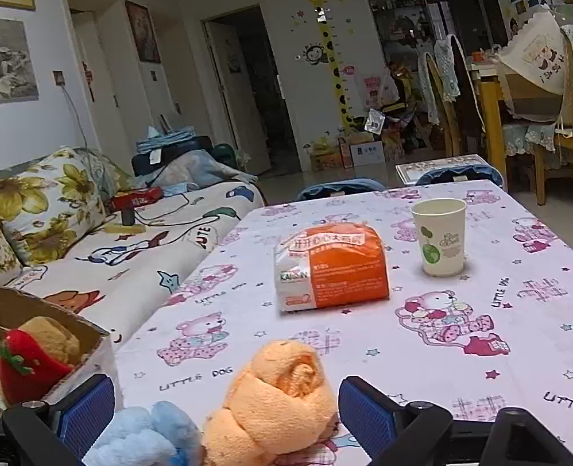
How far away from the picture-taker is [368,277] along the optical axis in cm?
34.8

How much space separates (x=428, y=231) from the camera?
0.377 meters

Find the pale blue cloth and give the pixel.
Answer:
(142, 452)

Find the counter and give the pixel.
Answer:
(538, 329)

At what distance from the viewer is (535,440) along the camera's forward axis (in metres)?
0.073

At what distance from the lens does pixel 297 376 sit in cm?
21.5

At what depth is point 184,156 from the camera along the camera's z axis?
167.2cm

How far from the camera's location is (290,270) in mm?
349

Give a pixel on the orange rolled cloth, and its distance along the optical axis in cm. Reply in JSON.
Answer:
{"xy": [279, 413], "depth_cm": 19.4}

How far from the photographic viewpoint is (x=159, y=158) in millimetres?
1727

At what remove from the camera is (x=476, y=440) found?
0.085m
